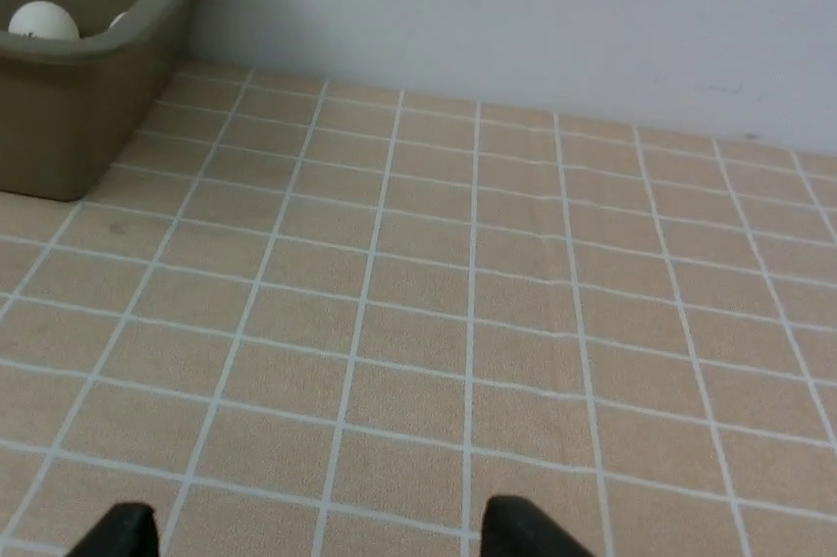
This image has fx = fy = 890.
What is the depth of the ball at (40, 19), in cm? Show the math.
Real size ≈ 3.4 cm
Opposite edges: (13, 16), (74, 23)
Size in pixels = √((74 - 13)² + (23 - 16)²) = 61 px
Distance from the camera = focal length · real size / size in pixels = 890 · 3.4 / 61 = 49.6 cm
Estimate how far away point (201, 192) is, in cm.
45.1
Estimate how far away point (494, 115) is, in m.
0.55
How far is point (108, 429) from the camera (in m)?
0.32
